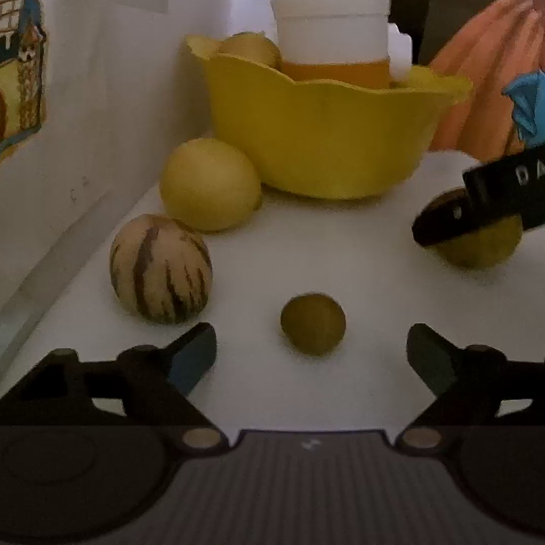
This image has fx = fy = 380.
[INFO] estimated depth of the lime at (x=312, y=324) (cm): 15.6
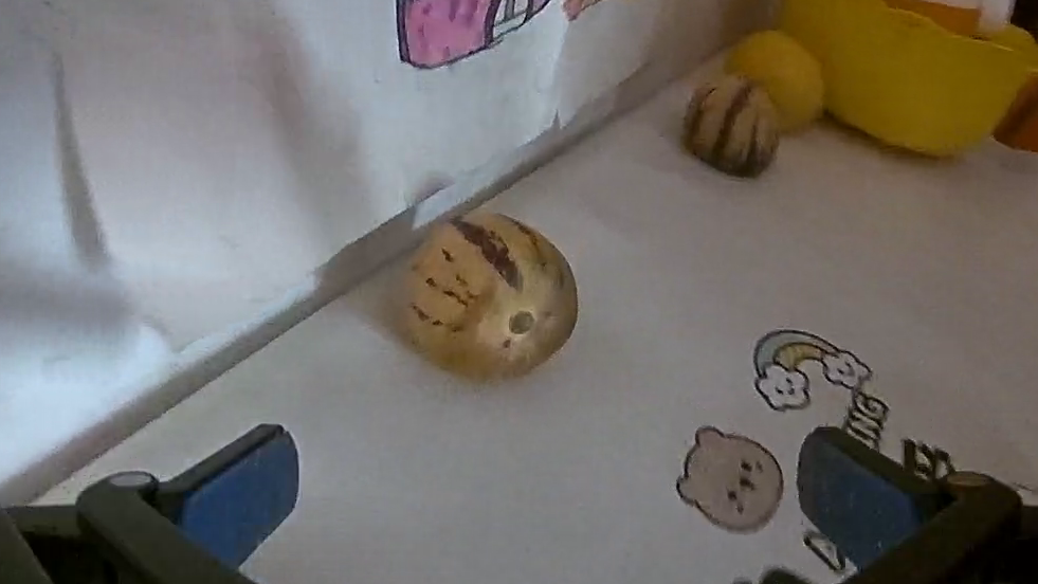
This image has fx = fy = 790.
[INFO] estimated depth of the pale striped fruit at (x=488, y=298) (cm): 21.2
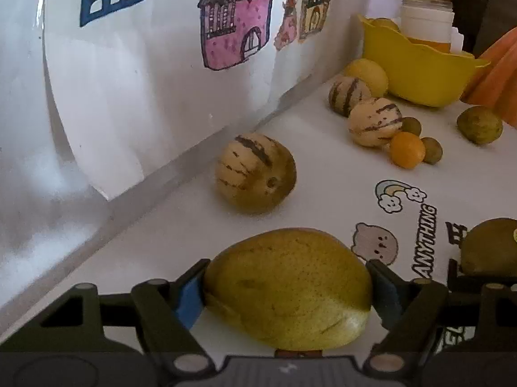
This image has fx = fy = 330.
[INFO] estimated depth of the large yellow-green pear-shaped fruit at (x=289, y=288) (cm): 11.7
